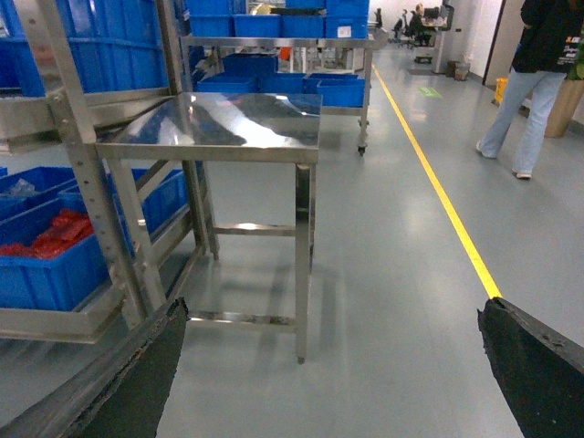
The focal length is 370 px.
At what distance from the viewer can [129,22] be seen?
115.4 cm

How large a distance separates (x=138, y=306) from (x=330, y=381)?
0.658 meters

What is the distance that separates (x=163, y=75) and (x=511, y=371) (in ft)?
5.075

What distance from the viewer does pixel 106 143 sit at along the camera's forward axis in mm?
869

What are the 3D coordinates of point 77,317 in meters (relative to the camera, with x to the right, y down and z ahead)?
(-0.581, 0.234, 0.960)

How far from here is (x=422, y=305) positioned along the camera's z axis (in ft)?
4.937

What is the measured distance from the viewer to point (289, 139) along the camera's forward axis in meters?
0.907

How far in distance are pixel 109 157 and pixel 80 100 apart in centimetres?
13.5

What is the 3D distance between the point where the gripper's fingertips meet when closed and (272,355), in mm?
1264

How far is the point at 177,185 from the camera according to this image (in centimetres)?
166.1

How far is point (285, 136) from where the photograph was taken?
3.027 feet

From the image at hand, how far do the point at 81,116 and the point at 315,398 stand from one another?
1008 millimetres

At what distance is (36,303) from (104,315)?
172mm

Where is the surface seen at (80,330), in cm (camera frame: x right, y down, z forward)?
(-58.4, 27.7, 98.3)

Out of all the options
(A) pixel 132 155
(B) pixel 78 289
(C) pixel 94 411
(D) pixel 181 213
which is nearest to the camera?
(C) pixel 94 411

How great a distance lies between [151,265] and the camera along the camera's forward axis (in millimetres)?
1089

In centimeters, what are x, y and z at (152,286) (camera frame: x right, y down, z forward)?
(-44.2, 18.0, 111.7)

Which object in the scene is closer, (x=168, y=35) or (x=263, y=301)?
(x=168, y=35)

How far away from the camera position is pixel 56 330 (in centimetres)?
98.9

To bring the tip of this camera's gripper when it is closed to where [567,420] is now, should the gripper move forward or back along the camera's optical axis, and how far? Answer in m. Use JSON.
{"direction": "back", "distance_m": 0.028}

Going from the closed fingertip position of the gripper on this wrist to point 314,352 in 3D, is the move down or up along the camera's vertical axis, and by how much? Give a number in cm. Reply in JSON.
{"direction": "down", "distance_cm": 41.9}

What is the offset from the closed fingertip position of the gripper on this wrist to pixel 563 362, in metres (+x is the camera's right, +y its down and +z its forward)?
(0.046, 0.005, -0.026)

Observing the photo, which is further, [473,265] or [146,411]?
[473,265]

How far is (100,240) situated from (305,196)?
562mm

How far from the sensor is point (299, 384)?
1185 millimetres

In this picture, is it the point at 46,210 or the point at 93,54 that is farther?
the point at 46,210

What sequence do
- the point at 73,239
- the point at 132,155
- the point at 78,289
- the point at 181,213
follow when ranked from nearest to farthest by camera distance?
the point at 132,155
the point at 78,289
the point at 73,239
the point at 181,213
